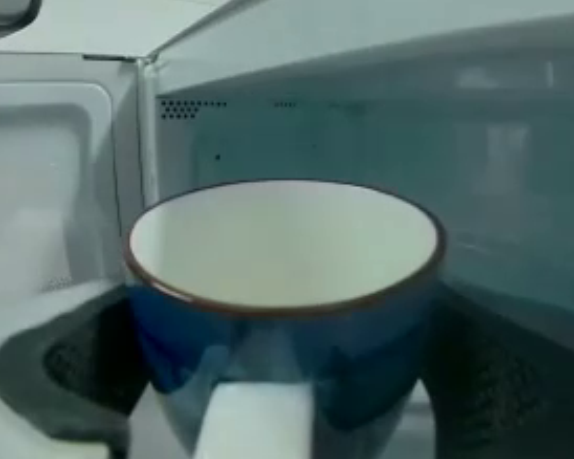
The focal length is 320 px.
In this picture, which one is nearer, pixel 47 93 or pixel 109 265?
pixel 47 93

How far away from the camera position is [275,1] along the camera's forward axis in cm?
10.2

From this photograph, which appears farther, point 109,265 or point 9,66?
point 109,265

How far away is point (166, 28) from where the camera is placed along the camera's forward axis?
101.66 inches

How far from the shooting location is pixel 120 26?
2.33 meters

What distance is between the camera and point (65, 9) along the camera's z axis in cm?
199.4

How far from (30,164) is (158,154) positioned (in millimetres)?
102

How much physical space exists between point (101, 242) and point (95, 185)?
0.05m

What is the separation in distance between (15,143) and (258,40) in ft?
0.67

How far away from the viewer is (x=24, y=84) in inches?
6.79

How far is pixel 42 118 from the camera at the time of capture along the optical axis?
0.19 m

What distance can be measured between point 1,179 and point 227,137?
7.79 inches

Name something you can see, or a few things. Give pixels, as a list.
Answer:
- blue cup (281, 294)

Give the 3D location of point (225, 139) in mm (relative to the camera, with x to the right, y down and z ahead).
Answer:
(-60, -84, 292)

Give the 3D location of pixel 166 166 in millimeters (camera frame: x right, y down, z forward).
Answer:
(-103, -50, 257)

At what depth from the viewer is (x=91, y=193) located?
23.6 centimetres

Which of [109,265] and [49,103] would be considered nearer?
[49,103]

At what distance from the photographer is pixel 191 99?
24.2 centimetres
